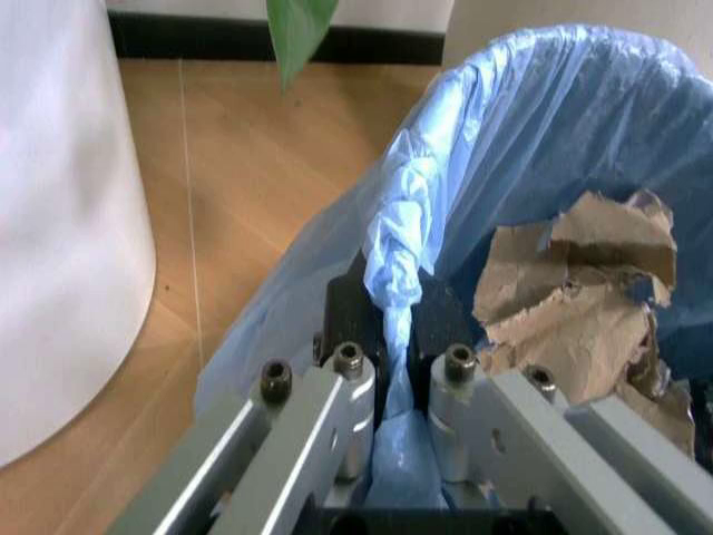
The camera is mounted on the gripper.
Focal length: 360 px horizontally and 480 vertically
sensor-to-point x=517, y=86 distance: 15 cm
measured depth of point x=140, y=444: 40 cm
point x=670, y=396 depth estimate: 19 cm
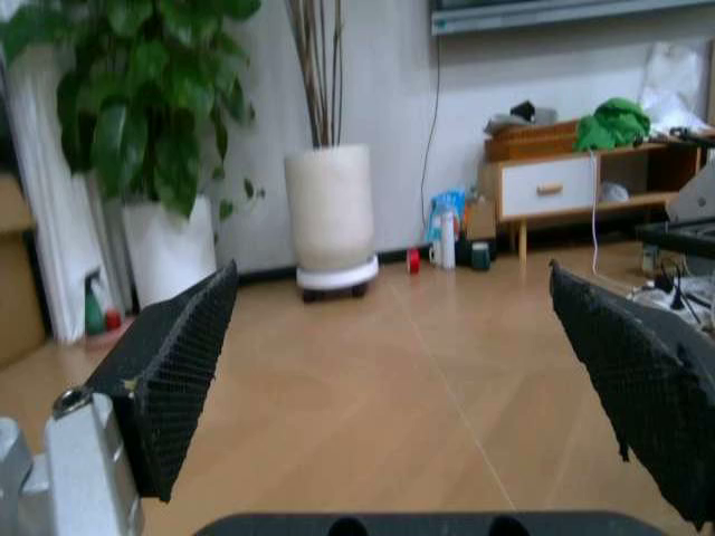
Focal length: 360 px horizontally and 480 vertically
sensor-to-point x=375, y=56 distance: 202 cm
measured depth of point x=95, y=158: 135 cm
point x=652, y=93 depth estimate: 206 cm
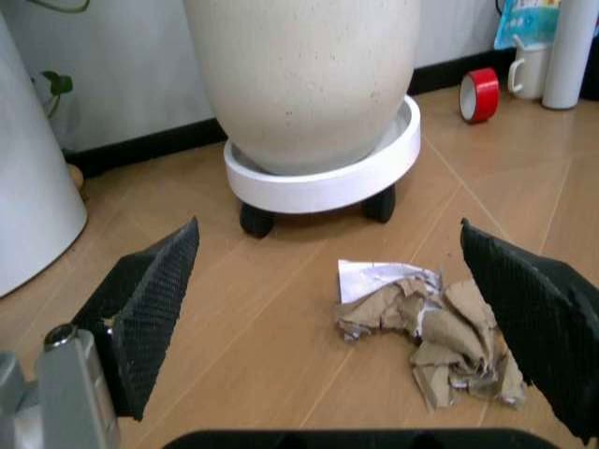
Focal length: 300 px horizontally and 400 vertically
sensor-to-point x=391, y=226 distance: 55 cm
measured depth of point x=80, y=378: 6 cm
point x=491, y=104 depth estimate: 72 cm
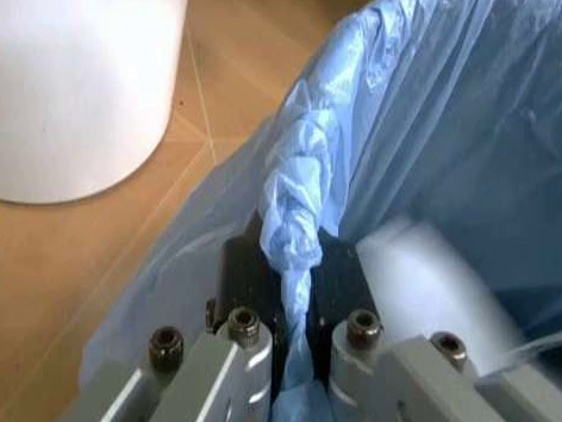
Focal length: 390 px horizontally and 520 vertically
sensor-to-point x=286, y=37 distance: 78 cm
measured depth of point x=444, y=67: 17 cm
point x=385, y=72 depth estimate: 15 cm
